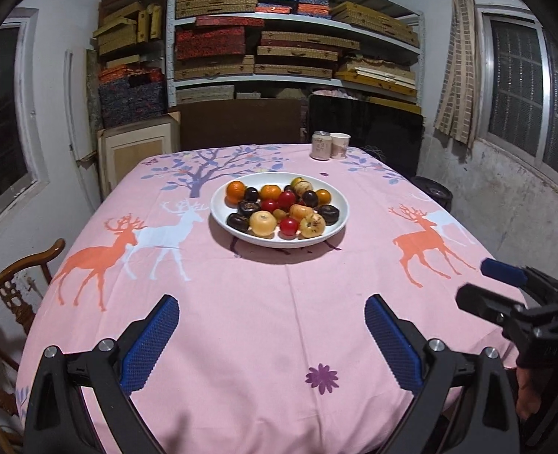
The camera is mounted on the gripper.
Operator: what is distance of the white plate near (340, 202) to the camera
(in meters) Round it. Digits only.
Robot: 0.44
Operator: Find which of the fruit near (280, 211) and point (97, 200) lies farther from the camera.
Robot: point (97, 200)
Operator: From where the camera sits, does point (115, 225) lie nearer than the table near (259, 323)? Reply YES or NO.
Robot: NO.
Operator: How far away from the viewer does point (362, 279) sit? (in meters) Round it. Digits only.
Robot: 0.31
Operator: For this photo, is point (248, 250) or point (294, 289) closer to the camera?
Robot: point (294, 289)
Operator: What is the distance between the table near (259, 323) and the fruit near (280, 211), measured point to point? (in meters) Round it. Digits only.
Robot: 0.20
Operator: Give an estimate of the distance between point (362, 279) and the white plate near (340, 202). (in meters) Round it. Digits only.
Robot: 0.18
